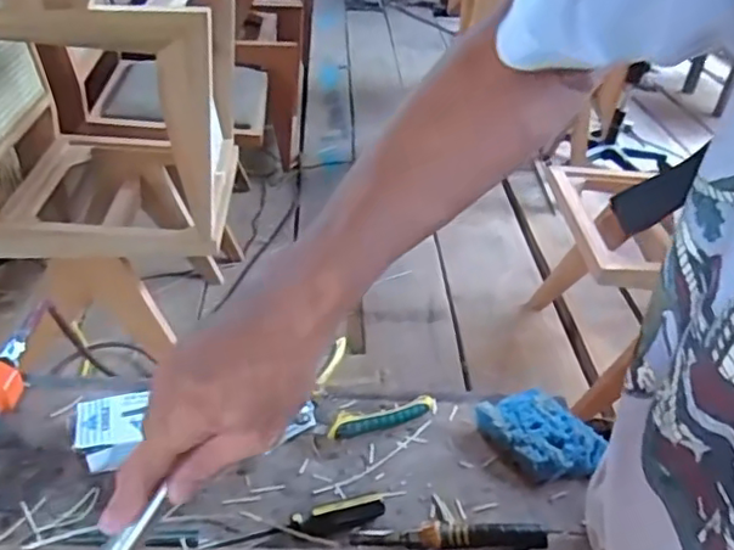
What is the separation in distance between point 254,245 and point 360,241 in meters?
1.995

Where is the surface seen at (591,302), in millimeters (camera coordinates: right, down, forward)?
(675, 82, 2129)

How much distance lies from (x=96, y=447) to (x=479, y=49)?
0.484 m

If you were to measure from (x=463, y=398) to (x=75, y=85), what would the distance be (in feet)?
4.976

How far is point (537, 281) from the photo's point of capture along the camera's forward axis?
2.455 meters

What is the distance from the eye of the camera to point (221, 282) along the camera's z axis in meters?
2.120

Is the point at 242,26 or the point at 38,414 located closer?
the point at 38,414

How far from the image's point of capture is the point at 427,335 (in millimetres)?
1929

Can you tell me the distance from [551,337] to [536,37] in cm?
177.6

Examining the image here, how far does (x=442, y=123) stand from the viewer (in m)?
0.408

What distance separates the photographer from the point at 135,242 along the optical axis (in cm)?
150.6

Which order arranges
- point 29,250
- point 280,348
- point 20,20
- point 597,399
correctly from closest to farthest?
point 280,348, point 20,20, point 29,250, point 597,399

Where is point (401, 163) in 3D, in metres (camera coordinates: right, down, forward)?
(0.020, -0.064, 0.408)

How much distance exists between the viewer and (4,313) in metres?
1.806

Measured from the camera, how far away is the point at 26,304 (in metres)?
1.822

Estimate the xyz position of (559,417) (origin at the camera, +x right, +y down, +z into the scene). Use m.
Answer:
(0.204, 0.151, 0.748)

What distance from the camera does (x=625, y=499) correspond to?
0.381 m

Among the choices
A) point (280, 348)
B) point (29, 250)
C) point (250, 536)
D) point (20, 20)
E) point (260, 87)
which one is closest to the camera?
point (280, 348)

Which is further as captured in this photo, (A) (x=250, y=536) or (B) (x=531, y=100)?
(A) (x=250, y=536)

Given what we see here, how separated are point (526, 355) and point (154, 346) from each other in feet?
3.377

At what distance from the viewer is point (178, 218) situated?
1975 mm

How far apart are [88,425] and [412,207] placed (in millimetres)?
427

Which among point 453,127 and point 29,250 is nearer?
point 453,127
